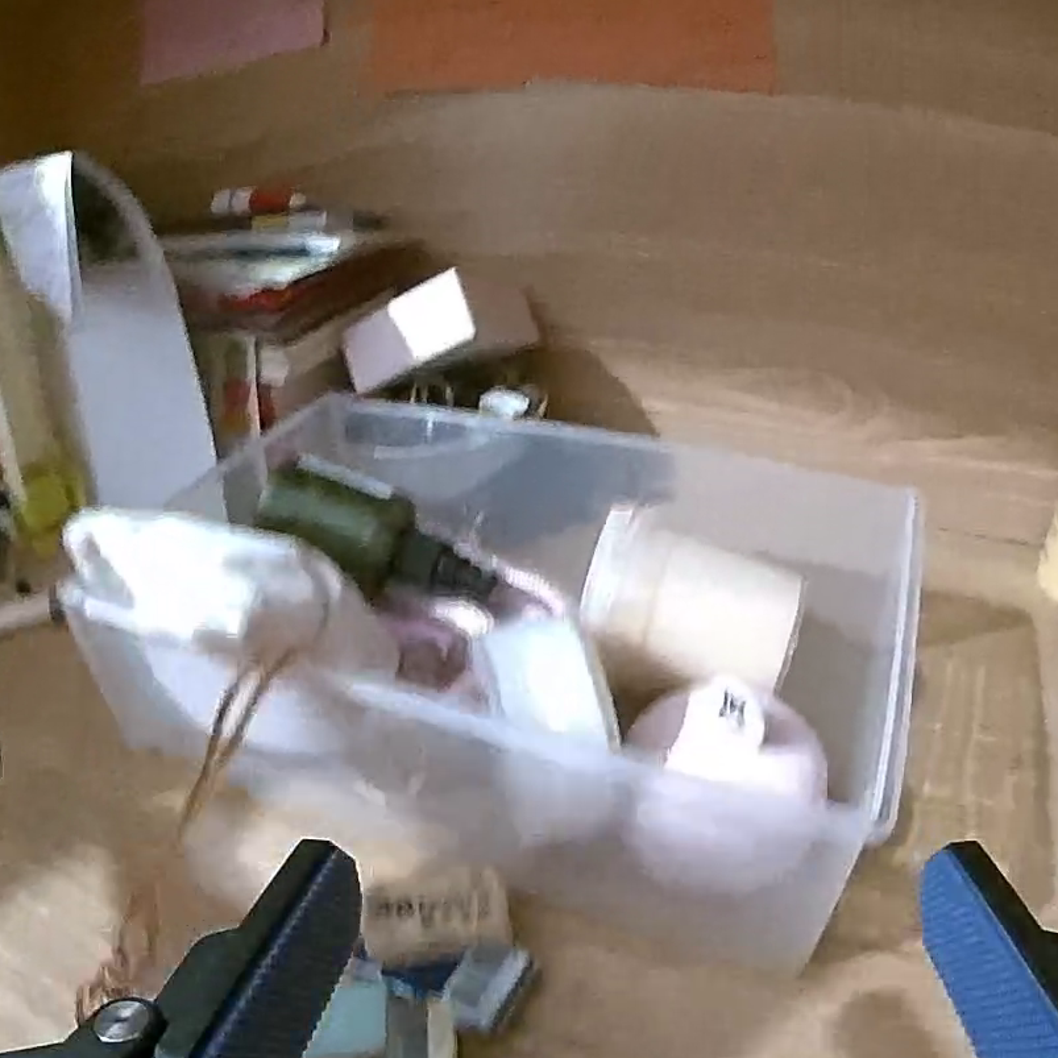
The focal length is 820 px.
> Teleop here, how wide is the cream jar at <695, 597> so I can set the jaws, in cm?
4.5 centimetres
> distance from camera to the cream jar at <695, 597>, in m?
0.254 metres
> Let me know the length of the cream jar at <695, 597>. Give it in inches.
2.7 inches
